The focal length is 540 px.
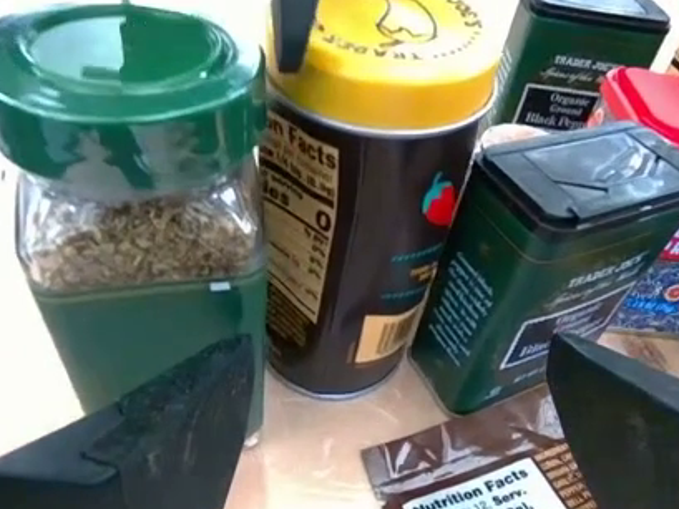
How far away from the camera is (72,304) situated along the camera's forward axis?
0.314 feet

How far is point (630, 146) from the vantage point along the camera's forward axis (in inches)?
5.29

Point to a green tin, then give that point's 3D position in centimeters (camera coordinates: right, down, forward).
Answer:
(558, 241), at (4.7, -0.3, 11.5)

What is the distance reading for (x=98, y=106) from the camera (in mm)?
77

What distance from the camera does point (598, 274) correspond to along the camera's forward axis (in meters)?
0.132

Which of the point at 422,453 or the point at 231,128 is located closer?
the point at 231,128

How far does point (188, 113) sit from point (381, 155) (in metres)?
0.037

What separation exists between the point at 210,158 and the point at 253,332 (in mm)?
43

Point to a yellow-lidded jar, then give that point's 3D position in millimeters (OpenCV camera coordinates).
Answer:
(376, 140), at (7, -21, 98)

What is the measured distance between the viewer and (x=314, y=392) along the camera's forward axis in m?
0.160

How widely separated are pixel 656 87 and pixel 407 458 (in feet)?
0.443

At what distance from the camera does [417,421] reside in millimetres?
161

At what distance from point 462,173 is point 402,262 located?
0.079 feet

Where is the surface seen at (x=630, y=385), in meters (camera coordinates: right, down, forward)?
(0.044, 0.020, 0.080)

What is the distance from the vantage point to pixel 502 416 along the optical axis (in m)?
0.161

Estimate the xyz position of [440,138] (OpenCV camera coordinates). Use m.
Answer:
(0.019, -0.022, 0.102)

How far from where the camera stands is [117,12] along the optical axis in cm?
9.6

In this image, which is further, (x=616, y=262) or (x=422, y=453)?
(x=422, y=453)
